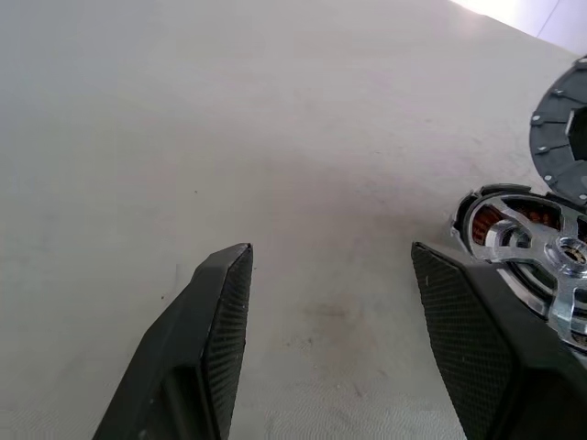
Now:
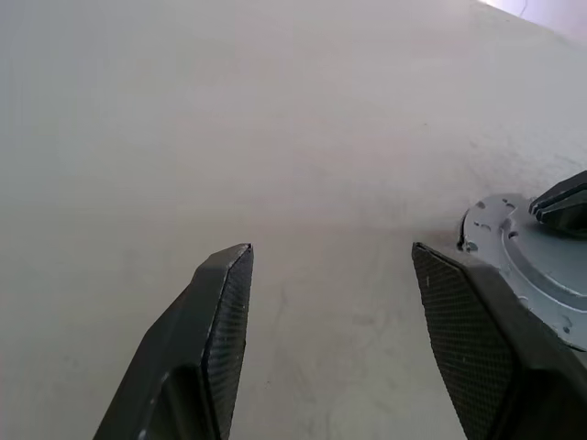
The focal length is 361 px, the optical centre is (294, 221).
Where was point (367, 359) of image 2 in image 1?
[379, 394]
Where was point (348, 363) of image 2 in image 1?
[356, 396]
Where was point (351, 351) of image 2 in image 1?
[360, 382]
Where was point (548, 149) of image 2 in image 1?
hidden
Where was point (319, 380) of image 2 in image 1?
[321, 416]
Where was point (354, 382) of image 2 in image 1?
[363, 421]
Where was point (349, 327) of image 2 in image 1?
[359, 352]
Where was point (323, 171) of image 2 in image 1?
[335, 175]
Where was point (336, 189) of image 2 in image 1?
[348, 194]
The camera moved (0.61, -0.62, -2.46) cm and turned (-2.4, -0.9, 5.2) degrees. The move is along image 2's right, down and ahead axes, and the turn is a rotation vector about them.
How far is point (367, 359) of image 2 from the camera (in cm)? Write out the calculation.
Same point in image 1: (379, 394)
Lens distortion: small
With the camera's turn undone = (379, 394) rotated by (2.4, 0.9, -5.2) degrees = (398, 368)
Disparity in x = 398 − 367 = 31 px
Pixels from centre = 398 − 294 = 104 px
Depth = (focal length × move right − pixels from centre × move ahead) ÷ disparity = (361 × 0.61 − 104 × (-2.46)) ÷ 31 = (220.21 − (-255.84)) ÷ 31 = 476.05 ÷ 31 = 15.4 cm
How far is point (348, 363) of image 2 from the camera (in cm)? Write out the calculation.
Same point in image 1: (356, 396)
Lens distortion: small
With the camera's turn undone = (356, 396) rotated by (2.4, 0.9, -5.2) degrees = (375, 372)
Disparity in x = 375 − 348 = 27 px
Pixels from centre = 375 − 294 = 81 px
Depth = (focal length × move right − pixels from centre × move ahead) ÷ disparity = (361 × 0.61 − 81 × (-2.46)) ÷ 27 = (220.21 − (-199.26)) ÷ 27 = 419.47 ÷ 27 = 15.5 cm
